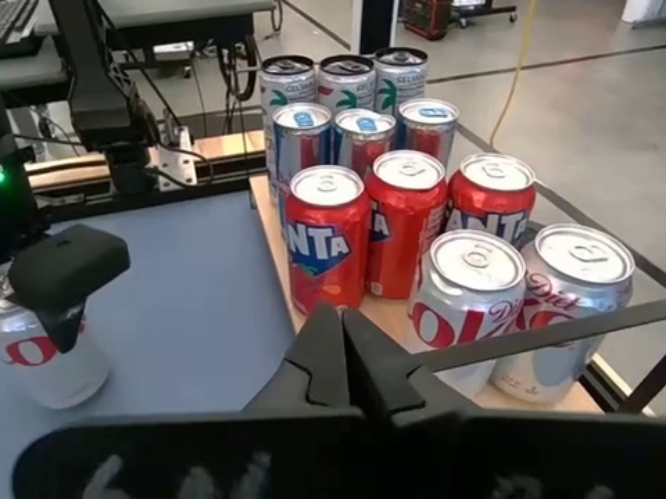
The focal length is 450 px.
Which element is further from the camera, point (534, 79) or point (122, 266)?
point (534, 79)

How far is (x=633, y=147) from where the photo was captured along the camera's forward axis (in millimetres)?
2512

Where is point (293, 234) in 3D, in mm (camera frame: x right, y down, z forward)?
(-30, -11, 338)

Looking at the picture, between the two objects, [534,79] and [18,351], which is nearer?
[18,351]

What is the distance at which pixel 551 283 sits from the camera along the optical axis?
27.3 centimetres

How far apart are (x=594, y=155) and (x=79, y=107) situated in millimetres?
2574

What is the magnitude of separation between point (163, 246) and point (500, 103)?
2.89m

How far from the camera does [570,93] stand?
3097 mm

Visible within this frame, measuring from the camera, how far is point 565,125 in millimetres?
2715

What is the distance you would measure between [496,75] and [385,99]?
3.29 meters

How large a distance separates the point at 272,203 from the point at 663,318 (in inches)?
15.25

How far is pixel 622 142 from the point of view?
255.4 cm

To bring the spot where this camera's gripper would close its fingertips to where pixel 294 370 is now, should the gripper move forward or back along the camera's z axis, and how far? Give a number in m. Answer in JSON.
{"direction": "back", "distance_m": 0.039}

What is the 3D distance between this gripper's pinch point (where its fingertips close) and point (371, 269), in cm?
28.0

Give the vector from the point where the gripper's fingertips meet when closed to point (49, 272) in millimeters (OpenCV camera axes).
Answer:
(-162, -6, 131)

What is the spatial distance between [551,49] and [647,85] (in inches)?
34.16

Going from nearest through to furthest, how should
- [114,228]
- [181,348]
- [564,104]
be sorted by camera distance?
[181,348]
[114,228]
[564,104]

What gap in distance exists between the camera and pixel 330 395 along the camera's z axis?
0.07 meters

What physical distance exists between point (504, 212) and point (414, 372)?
0.29 meters

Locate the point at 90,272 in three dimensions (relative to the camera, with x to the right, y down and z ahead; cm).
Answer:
(-14.3, 1.3, 25.3)

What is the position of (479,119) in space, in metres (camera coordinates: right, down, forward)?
(0.866, -0.774, 2.747)

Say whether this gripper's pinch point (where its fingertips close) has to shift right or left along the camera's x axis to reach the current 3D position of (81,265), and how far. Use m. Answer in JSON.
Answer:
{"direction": "left", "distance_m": 0.148}

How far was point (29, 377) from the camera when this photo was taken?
1.048ft

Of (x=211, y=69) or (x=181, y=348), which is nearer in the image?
(x=181, y=348)

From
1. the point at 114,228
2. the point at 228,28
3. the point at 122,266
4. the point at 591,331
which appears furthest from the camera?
the point at 228,28

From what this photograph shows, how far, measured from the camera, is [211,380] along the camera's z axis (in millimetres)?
390

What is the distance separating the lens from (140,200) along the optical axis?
0.59 meters
